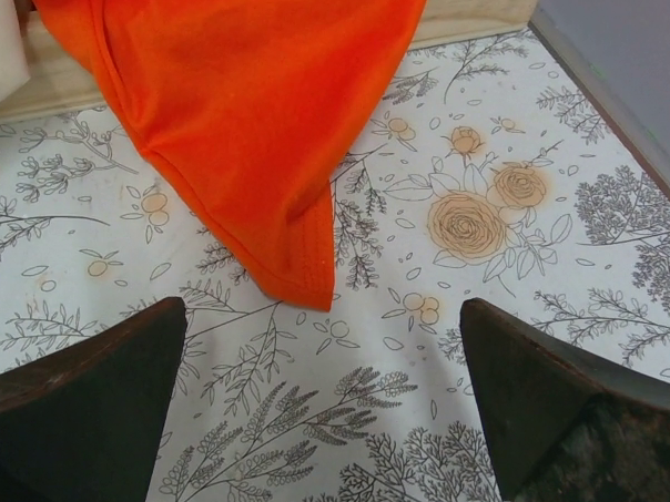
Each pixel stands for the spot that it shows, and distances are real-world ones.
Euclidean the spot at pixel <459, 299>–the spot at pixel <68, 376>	17 cm.
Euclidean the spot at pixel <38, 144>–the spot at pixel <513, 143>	26 cm.
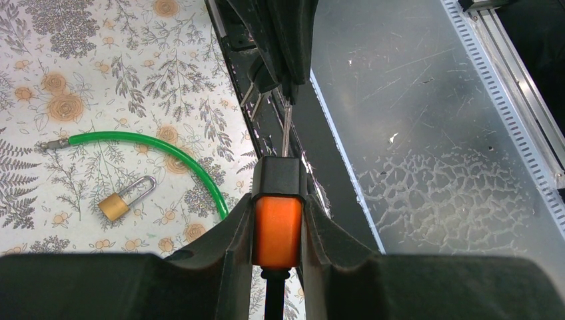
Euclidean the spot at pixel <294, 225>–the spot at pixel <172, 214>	33 cm.
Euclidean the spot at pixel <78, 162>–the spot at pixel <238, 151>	21 cm.
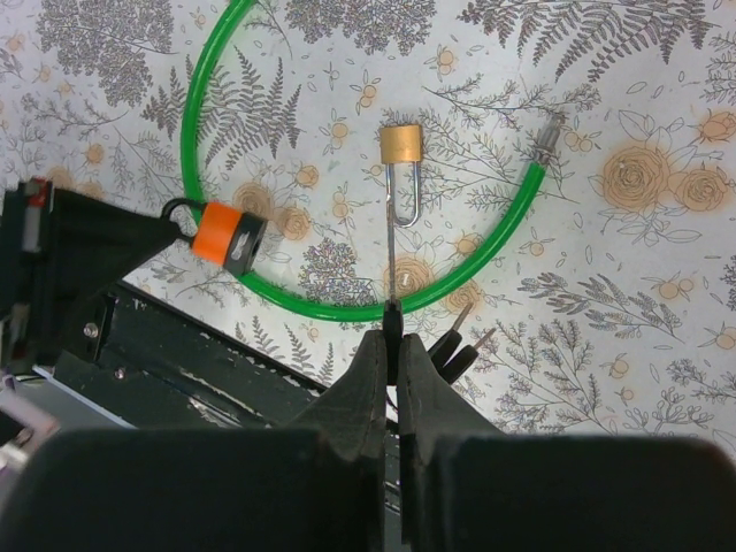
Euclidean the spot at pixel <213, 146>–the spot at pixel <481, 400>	30 cm.
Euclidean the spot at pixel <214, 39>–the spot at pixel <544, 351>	35 cm.
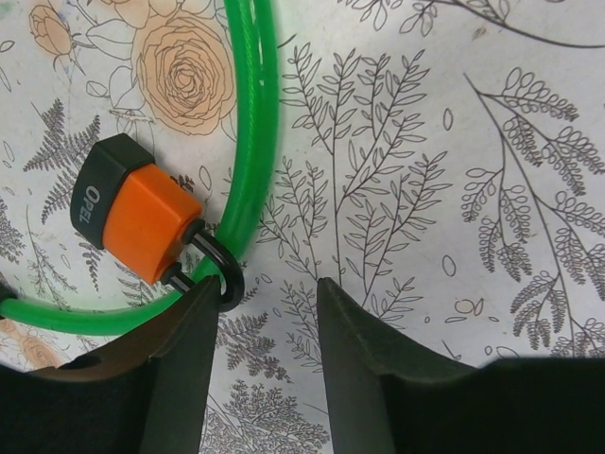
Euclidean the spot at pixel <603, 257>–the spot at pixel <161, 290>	17 cm.
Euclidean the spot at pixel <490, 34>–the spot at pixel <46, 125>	17 cm.
